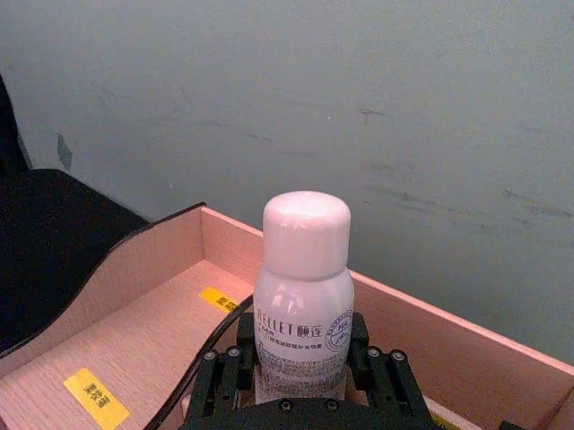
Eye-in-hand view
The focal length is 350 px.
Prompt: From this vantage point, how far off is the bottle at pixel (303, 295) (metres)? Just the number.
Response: 0.122

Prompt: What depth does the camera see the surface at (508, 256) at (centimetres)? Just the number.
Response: 24.5

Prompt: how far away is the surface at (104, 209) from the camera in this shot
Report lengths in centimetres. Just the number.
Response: 57.7

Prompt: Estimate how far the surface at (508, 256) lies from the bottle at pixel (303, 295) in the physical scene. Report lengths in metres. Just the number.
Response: 0.194

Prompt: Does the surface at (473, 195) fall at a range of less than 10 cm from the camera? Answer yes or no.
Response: No.

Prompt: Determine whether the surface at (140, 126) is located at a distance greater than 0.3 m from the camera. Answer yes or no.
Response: Yes.

